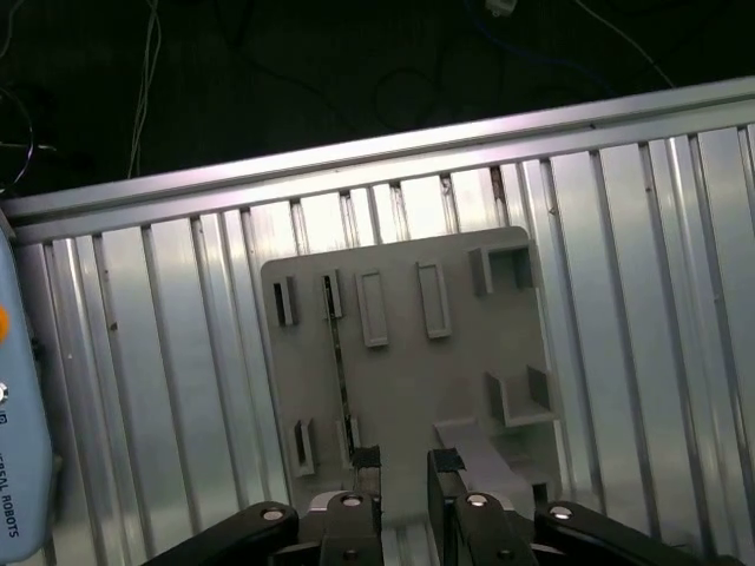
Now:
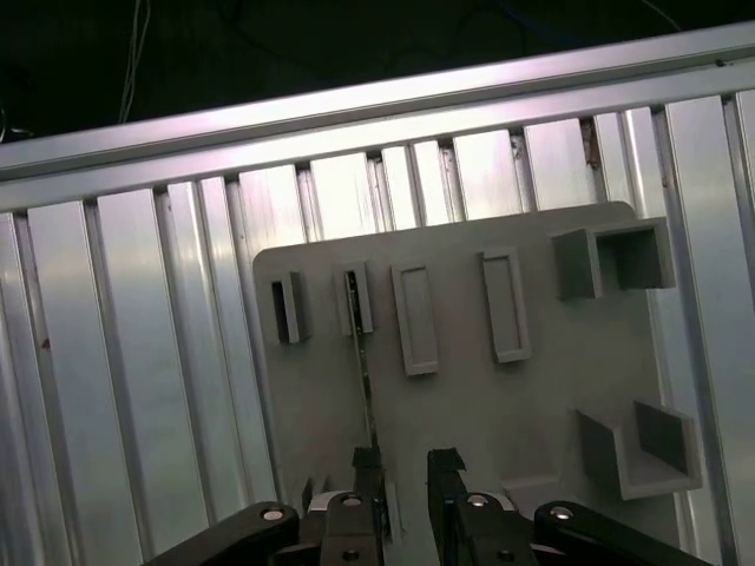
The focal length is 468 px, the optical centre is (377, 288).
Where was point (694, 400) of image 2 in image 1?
[571, 365]
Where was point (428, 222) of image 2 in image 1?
[383, 240]
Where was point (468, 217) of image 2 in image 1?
[411, 237]
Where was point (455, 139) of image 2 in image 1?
[402, 182]
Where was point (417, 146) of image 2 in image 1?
[374, 187]
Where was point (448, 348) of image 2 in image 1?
[396, 328]
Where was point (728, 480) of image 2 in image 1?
[594, 421]
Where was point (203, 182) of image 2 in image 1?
[225, 213]
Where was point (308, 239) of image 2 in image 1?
[299, 253]
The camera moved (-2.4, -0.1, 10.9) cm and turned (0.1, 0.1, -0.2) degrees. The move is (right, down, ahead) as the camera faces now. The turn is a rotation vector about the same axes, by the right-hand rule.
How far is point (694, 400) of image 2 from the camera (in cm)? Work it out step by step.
Same point in image 1: (571, 365)
Lens distortion: small
Corrected for the turn = (571, 365) rotated by (-0.1, -0.1, 0.2) degrees = (570, 366)
Shift in x = 570 − 694 = -124 px
Pixels from centre = 570 − 377 = 193 px
Depth = (focal length × move right − pixels from centre × move ahead) / shift = (468 × (-2.4) − 193 × 10.9) / (-124) = (-1123.2 − 2103.7) / (-124) = -3226.9 / (-124) = 26.0 cm
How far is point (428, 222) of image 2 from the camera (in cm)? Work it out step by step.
Same point in image 1: (383, 240)
Lens distortion: small
Corrected for the turn = (383, 240) rotated by (-0.1, -0.1, 0.2) degrees = (382, 241)
Shift in x = 382 − 428 = -46 px
Pixels from centre = 382 − 377 = 5 px
Depth = (focal length × move right − pixels from centre × move ahead) / shift = (468 × (-2.4) − 5 × 10.9) / (-46) = (-1123.2 − 54.5) / (-46) = -1177.7 / (-46) = 25.6 cm
